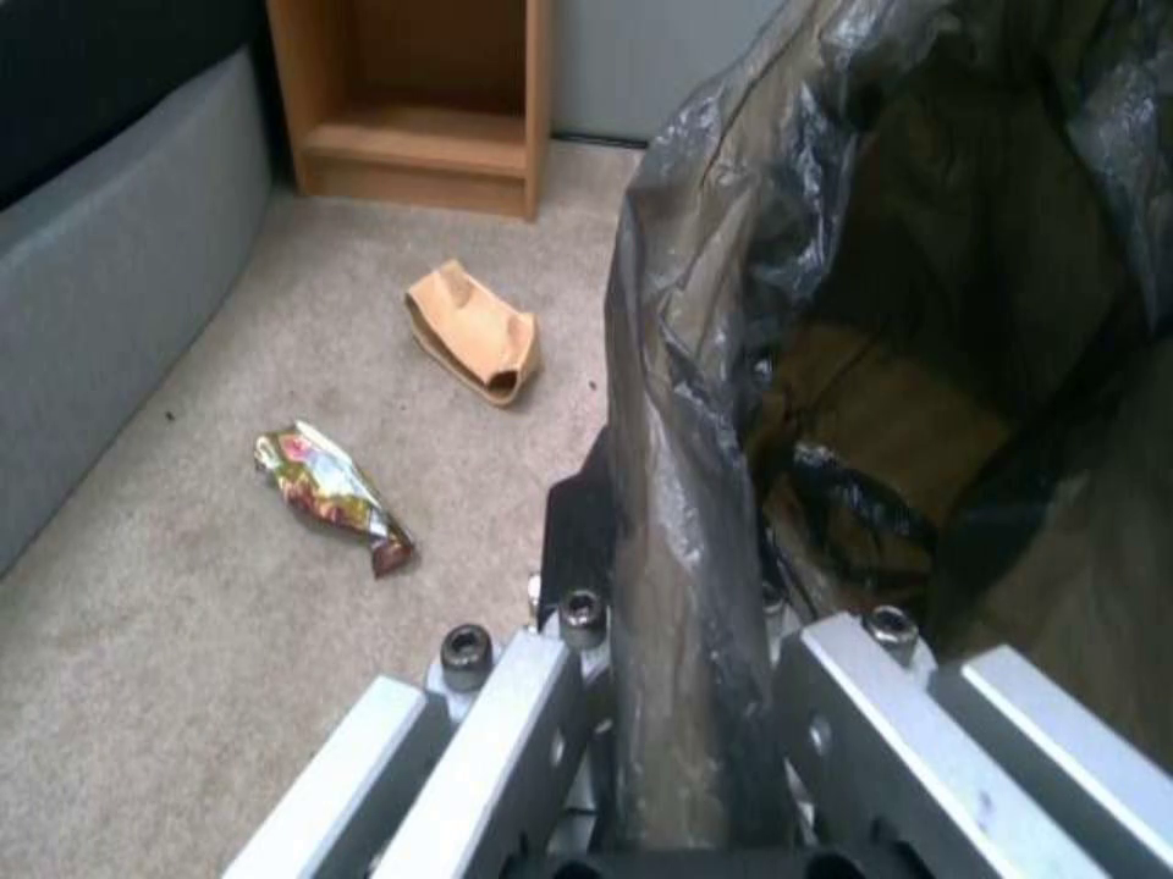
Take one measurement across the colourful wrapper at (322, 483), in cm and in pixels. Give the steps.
True size ≈ 18.8 cm
Edges: (271, 432), (403, 564)
Size in pixels = √((403 - 271)² + (564 - 432)²) = 187 px
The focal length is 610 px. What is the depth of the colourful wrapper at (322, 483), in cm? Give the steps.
Depth = focal length · true size / size in pixels = 610 · 18.8 / 187 = 61.3 cm
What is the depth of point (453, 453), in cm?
66.0
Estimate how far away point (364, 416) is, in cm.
68.5
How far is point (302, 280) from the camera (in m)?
0.83
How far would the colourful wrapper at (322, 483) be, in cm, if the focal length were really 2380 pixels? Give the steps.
Depth = focal length · true size / size in pixels = 2380 · 18.8 / 187 = 239.3 cm
